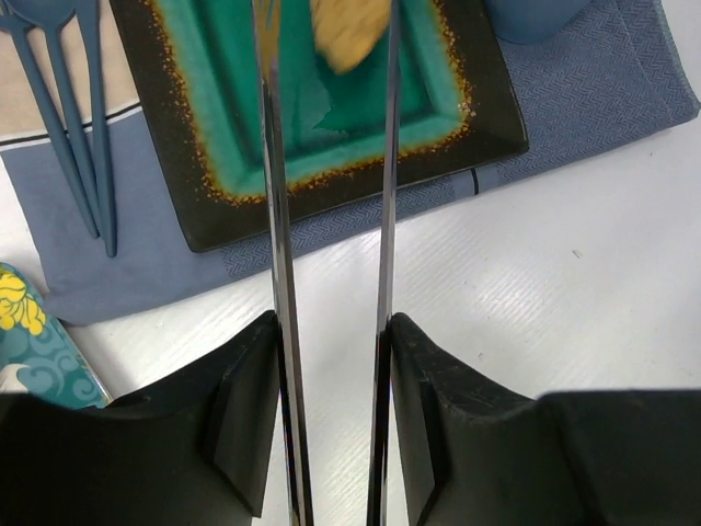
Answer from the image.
Estimate, in the real 3D scene, the distance from point (x=355, y=87) to point (x=356, y=91). Measure in inches. Answer: approximately 0.1 in
Find the depth of point (x=356, y=91). Measure in inches. Answer: approximately 10.2 in
Q: distance between point (x=117, y=206) and point (x=274, y=58)? Measure in inches. Answer: approximately 5.1 in
Find the depth of point (x=274, y=58). Measure in inches. Answer: approximately 10.1 in
What's the depth to point (x=665, y=229)? Measure in inches. Answer: approximately 11.0 in
How far into the scene is point (x=355, y=87), counting from the camera? Measure in inches. Answer: approximately 10.2 in
Point (x=236, y=326) to point (x=665, y=229), how far? Measure in inches. Answer: approximately 11.2 in
Let me know the depth of point (x=236, y=326). Measure in inches. Answer: approximately 10.4 in
